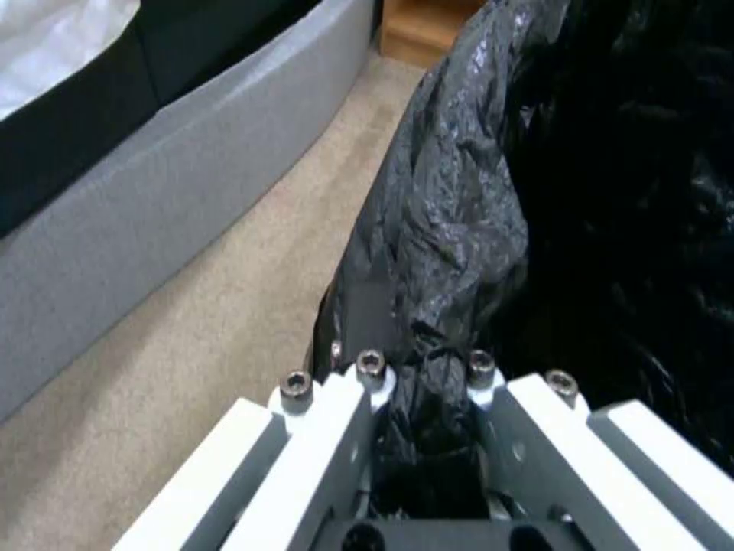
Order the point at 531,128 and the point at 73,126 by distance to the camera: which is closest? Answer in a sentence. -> In the depth comparison of the point at 531,128 and the point at 73,126, the closer one is the point at 531,128.
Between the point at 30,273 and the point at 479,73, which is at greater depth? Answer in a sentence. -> Of the point at 30,273 and the point at 479,73, the more distant from the viewpoint is the point at 30,273.
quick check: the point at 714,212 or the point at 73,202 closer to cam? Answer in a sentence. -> Of the point at 714,212 and the point at 73,202, the camera is closer to the point at 714,212.
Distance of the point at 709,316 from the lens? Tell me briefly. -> The scene depth at the point at 709,316 is 19.8 cm.
